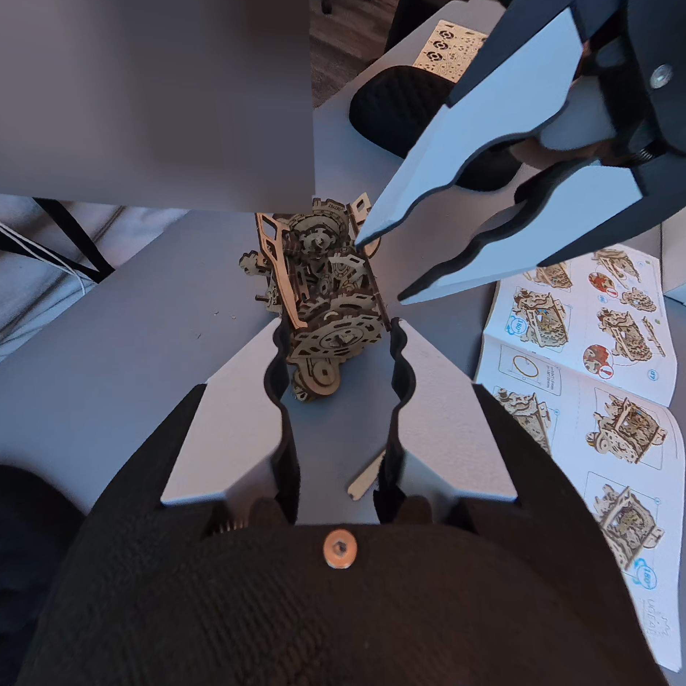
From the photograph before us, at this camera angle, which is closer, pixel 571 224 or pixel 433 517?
pixel 433 517

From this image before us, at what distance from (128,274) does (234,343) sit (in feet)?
0.320

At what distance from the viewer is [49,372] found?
18.4cm

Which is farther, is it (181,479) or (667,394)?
(667,394)

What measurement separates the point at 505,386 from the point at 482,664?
0.619ft

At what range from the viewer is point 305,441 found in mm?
182

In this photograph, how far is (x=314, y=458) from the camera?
0.586 feet

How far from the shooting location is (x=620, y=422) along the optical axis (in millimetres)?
197

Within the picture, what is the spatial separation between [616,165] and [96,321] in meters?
0.294

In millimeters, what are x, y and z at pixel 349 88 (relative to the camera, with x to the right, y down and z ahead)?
(6, -288, 336)

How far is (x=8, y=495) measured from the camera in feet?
0.469

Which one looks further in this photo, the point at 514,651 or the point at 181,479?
the point at 181,479

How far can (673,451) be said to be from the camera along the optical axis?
192mm

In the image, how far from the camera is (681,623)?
161 millimetres

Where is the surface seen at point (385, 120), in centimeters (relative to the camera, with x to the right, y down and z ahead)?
(4.1, -21.6, 28.8)

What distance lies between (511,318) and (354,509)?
0.177m

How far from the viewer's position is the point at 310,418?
0.188 m

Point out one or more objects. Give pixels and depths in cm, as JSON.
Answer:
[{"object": "model", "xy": [321, 298], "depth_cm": 14.4}]
